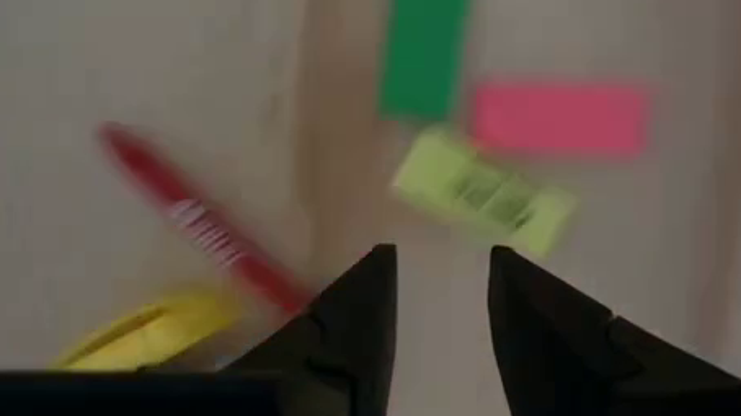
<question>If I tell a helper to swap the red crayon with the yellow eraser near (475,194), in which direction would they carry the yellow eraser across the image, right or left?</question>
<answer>left</answer>
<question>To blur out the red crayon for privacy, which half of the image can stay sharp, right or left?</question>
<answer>right</answer>
